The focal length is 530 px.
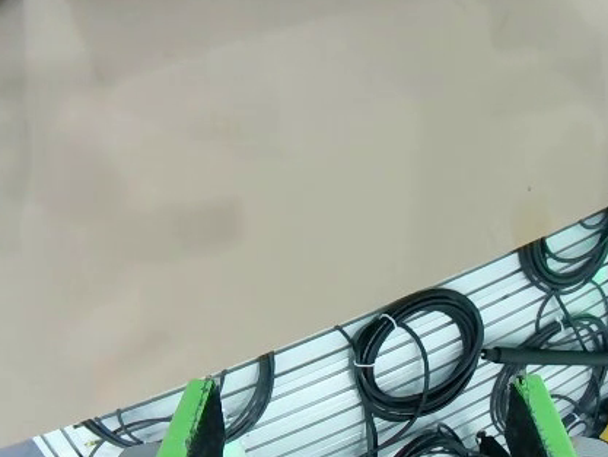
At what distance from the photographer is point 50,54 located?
0.319 meters

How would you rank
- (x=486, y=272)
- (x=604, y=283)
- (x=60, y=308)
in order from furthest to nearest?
(x=604, y=283) → (x=486, y=272) → (x=60, y=308)

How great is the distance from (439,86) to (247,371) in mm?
376

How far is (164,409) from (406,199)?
366 millimetres

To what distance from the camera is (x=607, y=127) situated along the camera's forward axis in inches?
17.69

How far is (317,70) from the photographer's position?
369 mm

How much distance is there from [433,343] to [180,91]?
1.490ft

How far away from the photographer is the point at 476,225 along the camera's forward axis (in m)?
0.441

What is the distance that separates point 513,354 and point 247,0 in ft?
1.817

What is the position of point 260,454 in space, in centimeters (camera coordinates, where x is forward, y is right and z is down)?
(62.5, -5.9, 28.5)

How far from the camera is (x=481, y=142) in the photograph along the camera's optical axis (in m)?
0.419

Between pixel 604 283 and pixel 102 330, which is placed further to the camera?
pixel 604 283

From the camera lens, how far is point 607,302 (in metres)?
0.713

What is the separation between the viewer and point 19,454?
1362 mm

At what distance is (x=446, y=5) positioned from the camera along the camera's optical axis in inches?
14.84

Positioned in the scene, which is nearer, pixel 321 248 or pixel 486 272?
pixel 321 248

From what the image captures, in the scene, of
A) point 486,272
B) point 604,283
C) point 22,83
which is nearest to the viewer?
point 22,83

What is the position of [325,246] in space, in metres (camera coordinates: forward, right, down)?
(0.410, 0.017, 0.014)

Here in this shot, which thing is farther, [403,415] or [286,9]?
[403,415]

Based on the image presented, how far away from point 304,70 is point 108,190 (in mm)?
162

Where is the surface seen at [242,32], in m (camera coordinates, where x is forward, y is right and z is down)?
(0.348, -0.044, -0.135)

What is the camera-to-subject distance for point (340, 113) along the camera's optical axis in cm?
38.3

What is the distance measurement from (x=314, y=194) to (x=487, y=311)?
37.3 cm
